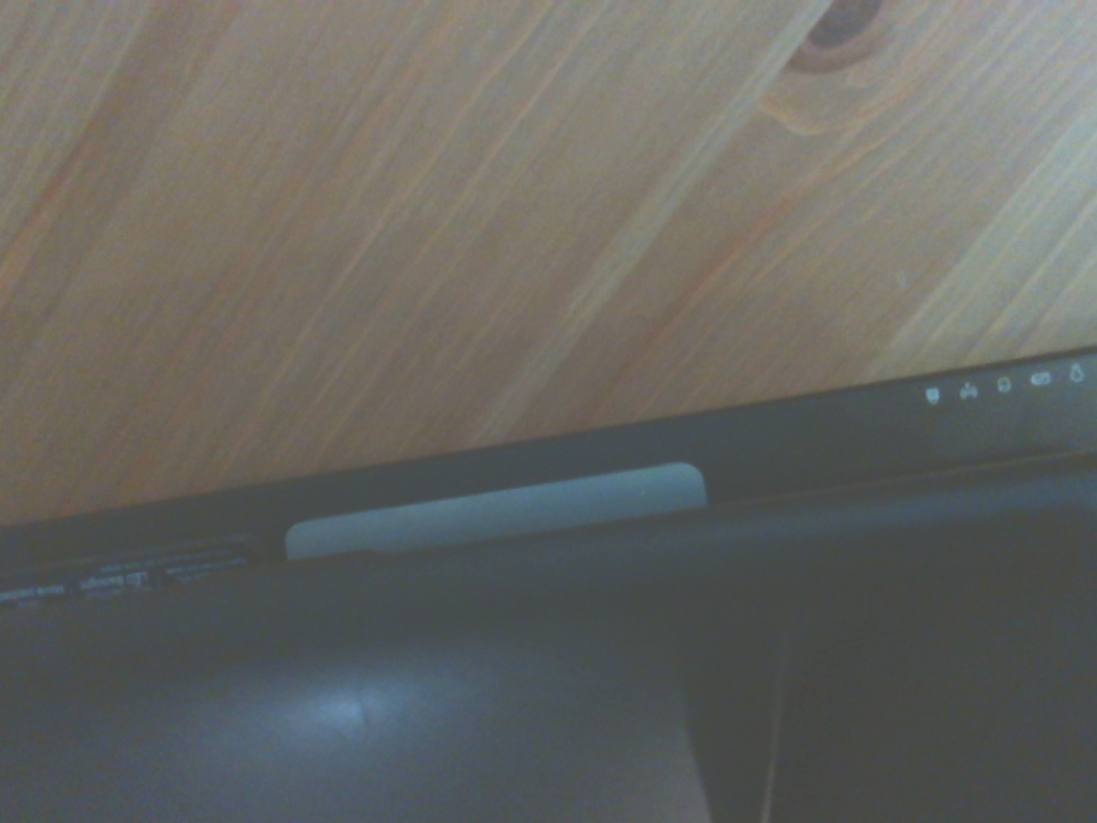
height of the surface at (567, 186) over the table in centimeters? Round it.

0 cm.

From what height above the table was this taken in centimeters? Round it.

20 cm.

